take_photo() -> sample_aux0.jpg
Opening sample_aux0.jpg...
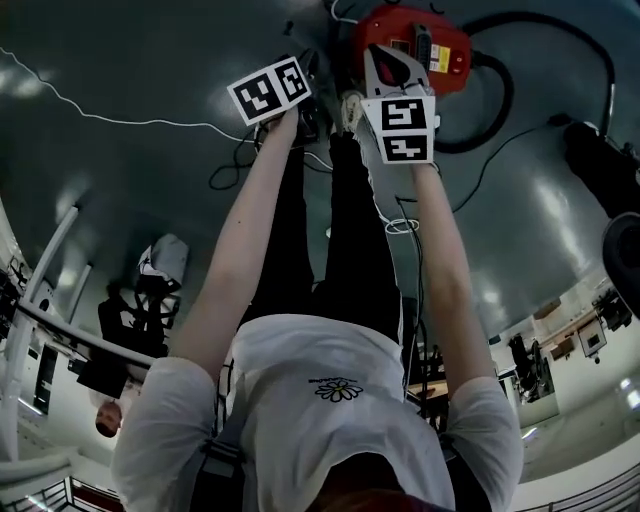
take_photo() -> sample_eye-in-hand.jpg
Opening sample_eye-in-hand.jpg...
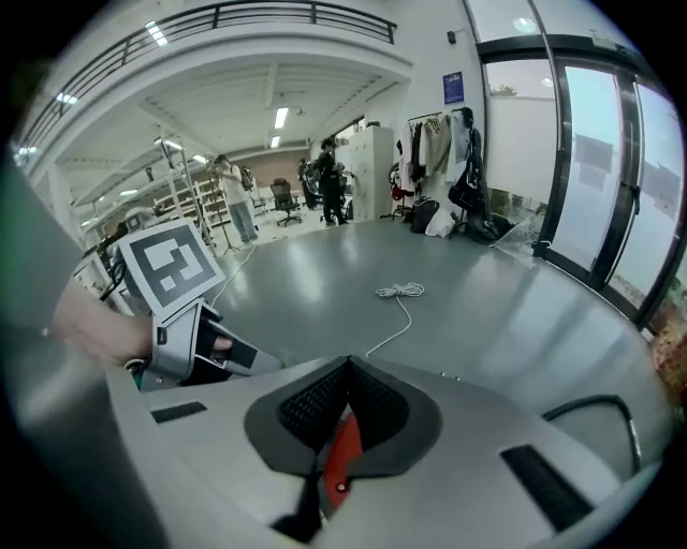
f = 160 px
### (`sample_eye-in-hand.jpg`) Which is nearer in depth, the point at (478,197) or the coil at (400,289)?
That's the coil at (400,289).

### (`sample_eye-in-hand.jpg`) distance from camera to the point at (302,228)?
341 cm from the camera.

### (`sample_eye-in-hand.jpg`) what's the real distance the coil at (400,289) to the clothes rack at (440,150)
approx 171 cm

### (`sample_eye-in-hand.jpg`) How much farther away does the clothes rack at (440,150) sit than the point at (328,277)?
The clothes rack at (440,150) is 21 cm farther back.

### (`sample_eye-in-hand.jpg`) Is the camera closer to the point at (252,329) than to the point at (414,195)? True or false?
true

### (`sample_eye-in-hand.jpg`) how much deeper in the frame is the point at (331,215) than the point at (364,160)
By about 63 cm.

